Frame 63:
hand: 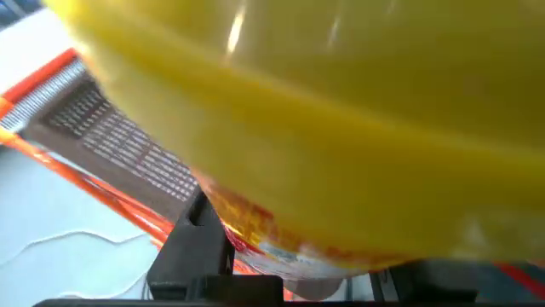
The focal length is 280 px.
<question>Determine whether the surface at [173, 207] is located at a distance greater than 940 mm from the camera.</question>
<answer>No</answer>
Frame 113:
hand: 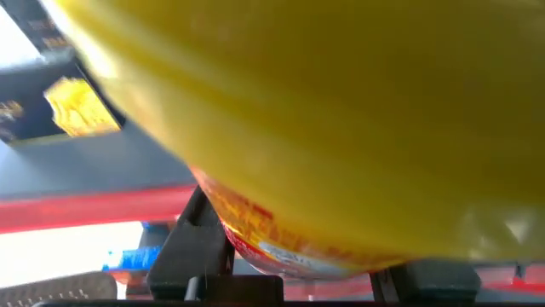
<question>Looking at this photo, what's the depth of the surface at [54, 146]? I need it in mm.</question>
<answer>328</answer>
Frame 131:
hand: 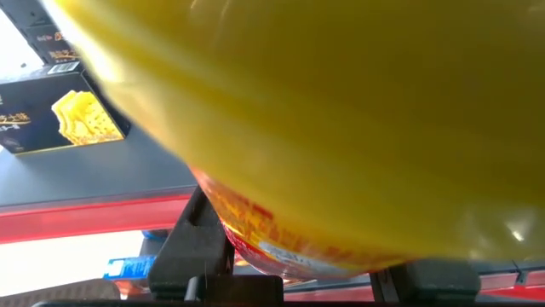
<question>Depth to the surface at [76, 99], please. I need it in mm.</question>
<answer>298</answer>
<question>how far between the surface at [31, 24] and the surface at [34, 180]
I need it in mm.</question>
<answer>222</answer>
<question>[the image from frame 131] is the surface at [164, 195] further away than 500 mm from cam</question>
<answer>No</answer>
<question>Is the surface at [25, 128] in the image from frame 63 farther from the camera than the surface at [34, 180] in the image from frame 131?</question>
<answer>Yes</answer>
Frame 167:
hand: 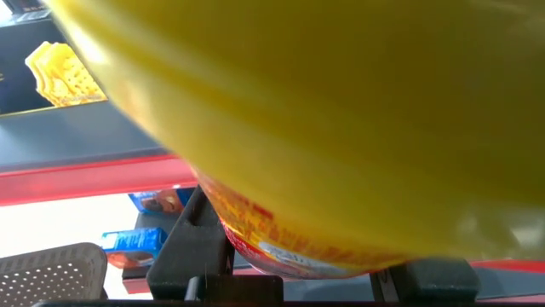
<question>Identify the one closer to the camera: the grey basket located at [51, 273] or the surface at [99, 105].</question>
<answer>grey basket located at [51, 273]</answer>
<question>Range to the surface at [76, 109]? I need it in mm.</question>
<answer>320</answer>
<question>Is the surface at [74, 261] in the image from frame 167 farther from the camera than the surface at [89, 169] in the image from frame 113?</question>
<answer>No</answer>
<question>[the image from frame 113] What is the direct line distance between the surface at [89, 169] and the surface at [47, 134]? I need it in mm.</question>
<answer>83</answer>
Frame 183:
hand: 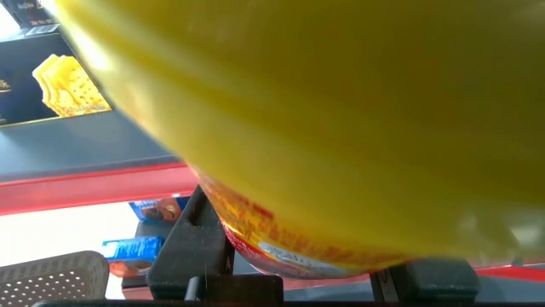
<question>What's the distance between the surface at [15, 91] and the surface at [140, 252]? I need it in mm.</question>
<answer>329</answer>
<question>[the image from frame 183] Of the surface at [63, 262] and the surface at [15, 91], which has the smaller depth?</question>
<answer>surface at [63, 262]</answer>
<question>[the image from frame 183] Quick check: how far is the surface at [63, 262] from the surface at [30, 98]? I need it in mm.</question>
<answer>184</answer>
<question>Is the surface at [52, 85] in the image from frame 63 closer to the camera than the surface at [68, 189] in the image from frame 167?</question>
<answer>No</answer>
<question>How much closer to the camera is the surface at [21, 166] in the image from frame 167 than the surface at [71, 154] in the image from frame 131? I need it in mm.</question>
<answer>60</answer>
